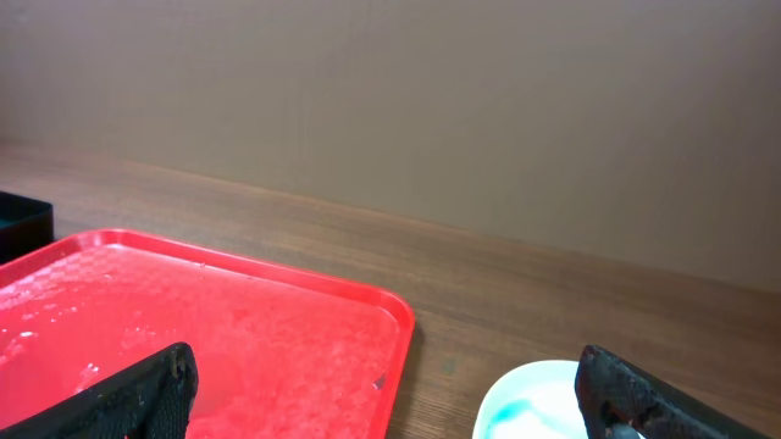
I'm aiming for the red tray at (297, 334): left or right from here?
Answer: left
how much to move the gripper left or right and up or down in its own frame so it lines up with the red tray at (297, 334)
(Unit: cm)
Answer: 8.5 left and 18.0 down
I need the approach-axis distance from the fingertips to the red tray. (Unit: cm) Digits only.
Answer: 21.7
